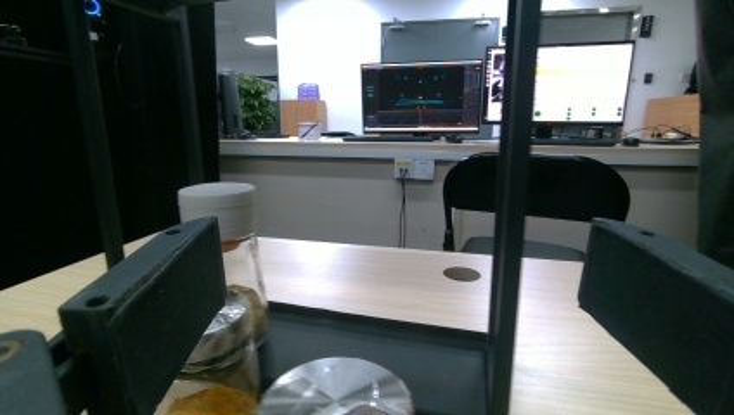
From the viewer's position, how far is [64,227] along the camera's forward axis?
1220mm

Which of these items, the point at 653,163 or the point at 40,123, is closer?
the point at 40,123

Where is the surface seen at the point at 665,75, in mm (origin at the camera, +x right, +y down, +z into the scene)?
(2764, -1225, 3456)

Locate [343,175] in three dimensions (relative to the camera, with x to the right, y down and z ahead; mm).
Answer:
(-105, -152, 1784)

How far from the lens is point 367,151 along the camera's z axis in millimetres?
1725

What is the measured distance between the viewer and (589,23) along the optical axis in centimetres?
337.2

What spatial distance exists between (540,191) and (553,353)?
74.2 centimetres

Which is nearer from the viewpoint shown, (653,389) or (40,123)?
(653,389)

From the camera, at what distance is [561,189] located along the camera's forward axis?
97.6 centimetres

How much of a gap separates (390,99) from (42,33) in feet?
4.64

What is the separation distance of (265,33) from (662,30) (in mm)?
4132

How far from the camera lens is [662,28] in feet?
11.03

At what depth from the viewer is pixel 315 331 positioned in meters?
0.38

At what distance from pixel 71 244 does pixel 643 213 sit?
210.6 cm

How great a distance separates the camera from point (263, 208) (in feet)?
6.27

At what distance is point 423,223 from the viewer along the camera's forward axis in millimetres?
1749

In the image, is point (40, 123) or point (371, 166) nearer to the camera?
point (40, 123)
